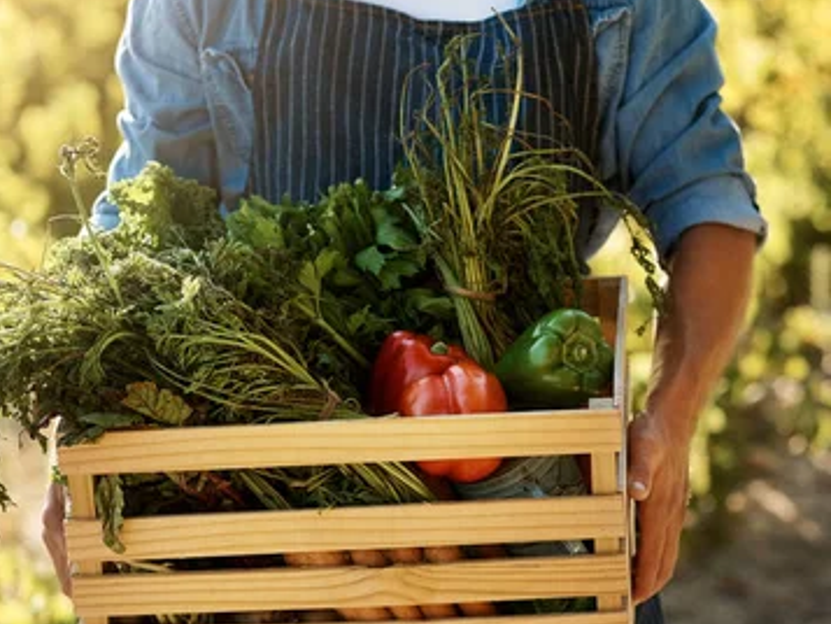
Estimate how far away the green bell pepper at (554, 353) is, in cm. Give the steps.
Edge pixels: (497, 363), (613, 362)
Physical span ≈ 12.6 cm
Span in pixels = √((613 − 497)² + (363 − 362)²) = 116 px
Focal length ≈ 1950 px
Distance = focal length × physical span / span in pixels = 1950 × 12.6 / 116 = 211.8 cm
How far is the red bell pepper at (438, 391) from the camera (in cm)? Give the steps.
Edge pixels: (439, 341), (439, 479)
Physical span ≈ 14.6 cm
Span in pixels = 479 − 341 = 138 px
Distance = focal length × physical span / span in pixels = 1950 × 14.6 / 138 = 206.3 cm
